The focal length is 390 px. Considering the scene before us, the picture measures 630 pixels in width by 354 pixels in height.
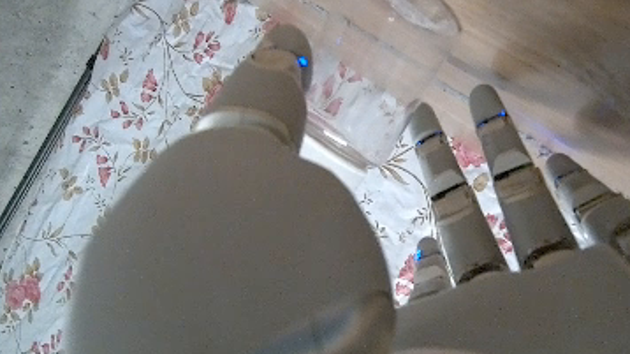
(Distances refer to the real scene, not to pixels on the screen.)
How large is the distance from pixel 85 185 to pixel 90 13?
1.059 feet

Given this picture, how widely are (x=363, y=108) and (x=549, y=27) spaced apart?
6.6 centimetres

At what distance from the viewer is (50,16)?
0.873 metres

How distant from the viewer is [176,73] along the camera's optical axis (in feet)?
2.557

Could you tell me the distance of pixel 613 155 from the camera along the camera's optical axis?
0.146 meters

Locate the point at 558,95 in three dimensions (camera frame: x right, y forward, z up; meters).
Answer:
(0.091, 0.131, 0.028)

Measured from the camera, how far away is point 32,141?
985 mm

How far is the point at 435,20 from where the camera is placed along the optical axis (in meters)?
0.136

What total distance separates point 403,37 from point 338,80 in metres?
0.028

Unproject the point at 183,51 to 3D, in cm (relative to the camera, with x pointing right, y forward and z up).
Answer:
(-22.3, 77.4, 20.6)

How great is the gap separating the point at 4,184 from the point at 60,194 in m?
0.181

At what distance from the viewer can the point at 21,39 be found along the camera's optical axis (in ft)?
2.849

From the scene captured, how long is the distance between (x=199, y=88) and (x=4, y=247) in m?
0.588

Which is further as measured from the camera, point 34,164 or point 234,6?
point 34,164

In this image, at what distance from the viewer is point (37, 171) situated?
0.953 m

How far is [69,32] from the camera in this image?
35.76 inches

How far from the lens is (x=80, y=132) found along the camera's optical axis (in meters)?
0.875

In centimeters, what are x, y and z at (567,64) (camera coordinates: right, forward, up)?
(7.7, 10.7, 3.2)

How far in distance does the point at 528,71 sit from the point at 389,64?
52 millimetres
